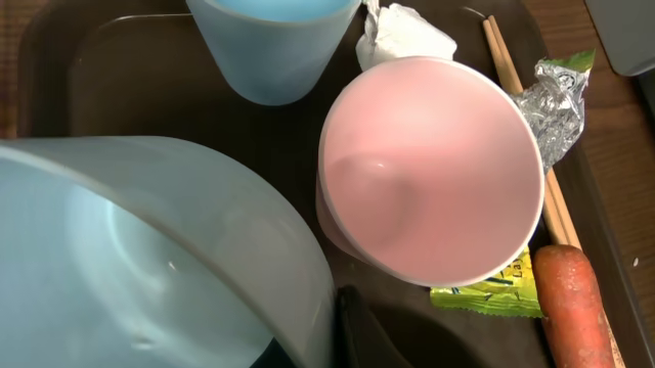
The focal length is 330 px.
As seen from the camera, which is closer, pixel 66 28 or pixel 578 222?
pixel 66 28

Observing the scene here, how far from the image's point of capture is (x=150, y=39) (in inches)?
7.28

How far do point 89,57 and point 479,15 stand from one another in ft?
0.80

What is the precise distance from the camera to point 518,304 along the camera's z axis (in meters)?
0.17

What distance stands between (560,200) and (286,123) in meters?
0.17

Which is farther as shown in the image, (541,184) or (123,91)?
(123,91)

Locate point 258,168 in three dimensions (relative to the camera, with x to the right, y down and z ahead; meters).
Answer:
(-0.038, -0.009, 0.178)

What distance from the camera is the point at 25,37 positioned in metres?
0.17

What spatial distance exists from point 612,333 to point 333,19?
0.23 m

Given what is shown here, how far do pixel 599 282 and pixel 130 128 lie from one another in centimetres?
27.9

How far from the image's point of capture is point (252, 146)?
0.18 metres

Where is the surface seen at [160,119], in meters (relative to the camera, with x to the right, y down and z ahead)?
(-0.090, -0.035, 0.175)

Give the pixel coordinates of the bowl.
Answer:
(154, 267)

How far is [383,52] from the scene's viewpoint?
6.97 inches

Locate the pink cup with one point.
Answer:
(430, 194)

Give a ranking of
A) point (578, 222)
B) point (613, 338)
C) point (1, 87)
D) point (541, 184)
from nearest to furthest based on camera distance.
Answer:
point (541, 184) → point (1, 87) → point (613, 338) → point (578, 222)

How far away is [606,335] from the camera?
16.6cm

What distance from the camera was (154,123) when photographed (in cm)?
17.4

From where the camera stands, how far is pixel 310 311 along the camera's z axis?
7.3 centimetres
